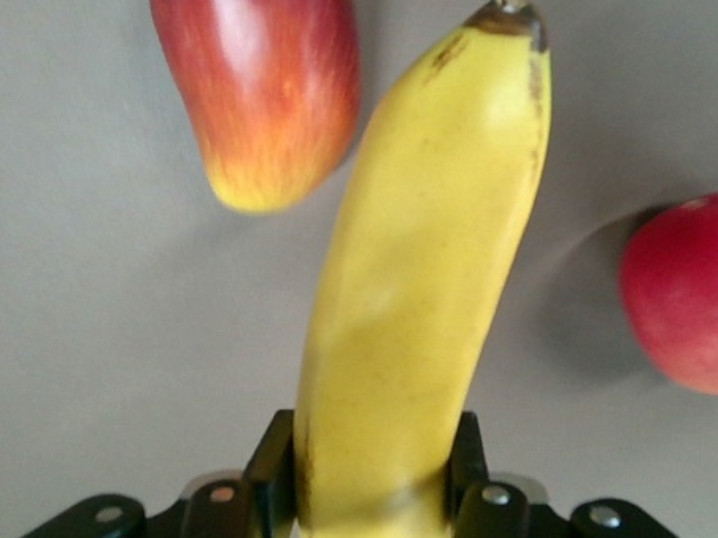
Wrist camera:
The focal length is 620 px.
> the depth at the banana at (423, 273)? A rough figure will do.
5 inches
> Find a red-and-yellow oblong fruit and give the pixel.
(256, 29)
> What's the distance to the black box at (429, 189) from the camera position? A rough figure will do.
This image doesn't seem to have a black box in it.
